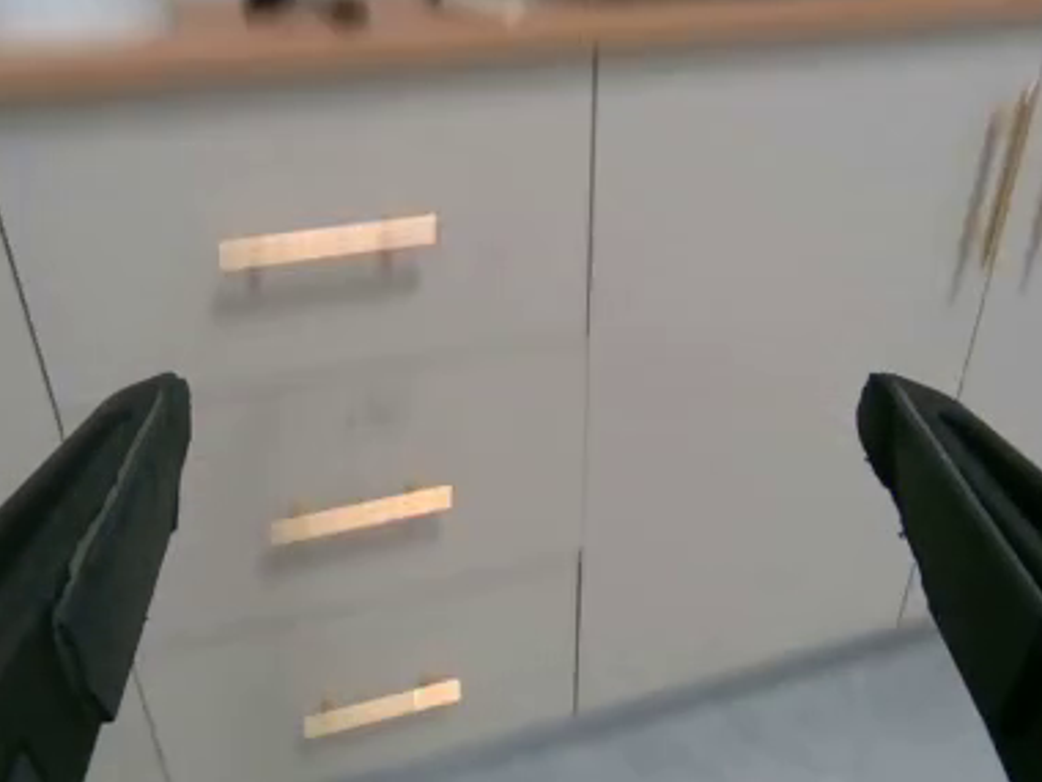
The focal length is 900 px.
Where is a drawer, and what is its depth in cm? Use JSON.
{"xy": [239, 690], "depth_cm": 81.9}
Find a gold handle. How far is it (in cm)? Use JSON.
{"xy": [434, 695], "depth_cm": 87.6}
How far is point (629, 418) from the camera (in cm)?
80.0
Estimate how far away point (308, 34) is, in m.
0.590
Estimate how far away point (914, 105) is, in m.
0.737
